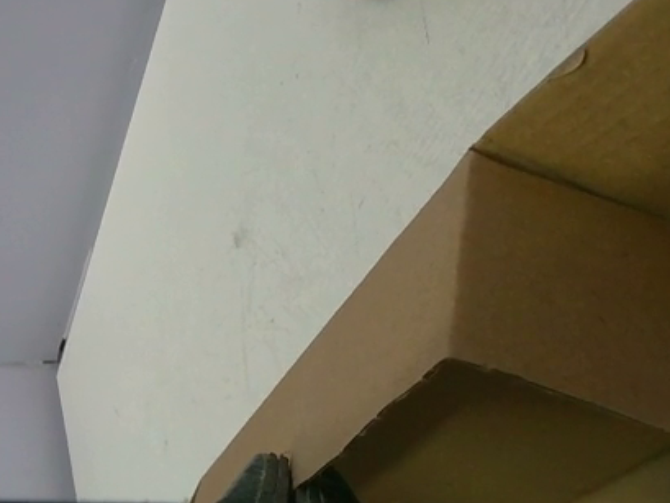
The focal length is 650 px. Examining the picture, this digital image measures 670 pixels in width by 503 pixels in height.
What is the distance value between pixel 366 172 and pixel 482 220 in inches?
7.58

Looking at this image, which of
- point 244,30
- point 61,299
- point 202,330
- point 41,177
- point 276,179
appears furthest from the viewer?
point 61,299

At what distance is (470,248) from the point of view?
3.94 inches

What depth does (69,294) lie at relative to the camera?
78.5 cm

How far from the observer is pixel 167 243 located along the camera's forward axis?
505 mm

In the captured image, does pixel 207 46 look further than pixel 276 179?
Yes

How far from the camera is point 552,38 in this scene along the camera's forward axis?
8.43 inches

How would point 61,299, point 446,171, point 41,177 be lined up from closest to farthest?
1. point 446,171
2. point 41,177
3. point 61,299

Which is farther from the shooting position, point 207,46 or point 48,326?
point 48,326

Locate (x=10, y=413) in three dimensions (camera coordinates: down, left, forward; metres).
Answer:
(0.207, 0.413, 0.792)

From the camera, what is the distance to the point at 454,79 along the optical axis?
250 millimetres

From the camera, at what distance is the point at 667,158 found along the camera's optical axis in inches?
4.28

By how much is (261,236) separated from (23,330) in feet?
1.847

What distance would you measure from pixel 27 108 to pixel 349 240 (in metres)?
0.438

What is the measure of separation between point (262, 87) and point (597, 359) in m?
0.318

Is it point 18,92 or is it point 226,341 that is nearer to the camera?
point 226,341

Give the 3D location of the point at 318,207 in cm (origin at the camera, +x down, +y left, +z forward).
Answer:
(-2.2, 0.9, 32.6)

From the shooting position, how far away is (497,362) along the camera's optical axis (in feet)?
0.294

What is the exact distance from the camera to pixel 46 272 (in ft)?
2.450

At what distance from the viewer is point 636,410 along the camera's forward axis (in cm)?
9.2

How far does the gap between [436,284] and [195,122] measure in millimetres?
396

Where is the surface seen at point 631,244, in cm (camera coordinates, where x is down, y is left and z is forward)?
(-0.1, -5.1, 11.4)

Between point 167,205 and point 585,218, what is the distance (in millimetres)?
434
